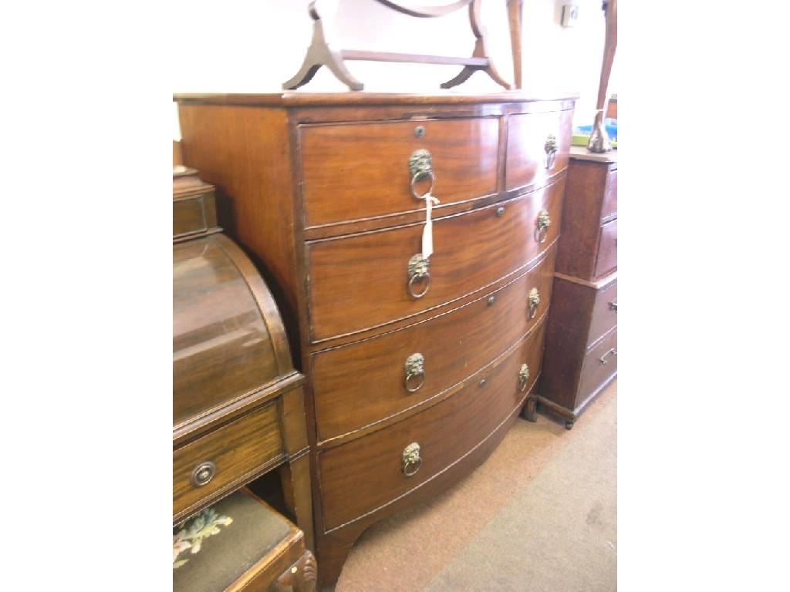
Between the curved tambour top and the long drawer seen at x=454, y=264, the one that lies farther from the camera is the long drawer.
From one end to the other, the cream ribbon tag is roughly 0.15 m.
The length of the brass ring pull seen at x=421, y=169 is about 0.11 m.
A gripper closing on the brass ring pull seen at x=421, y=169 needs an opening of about 0.05 m.
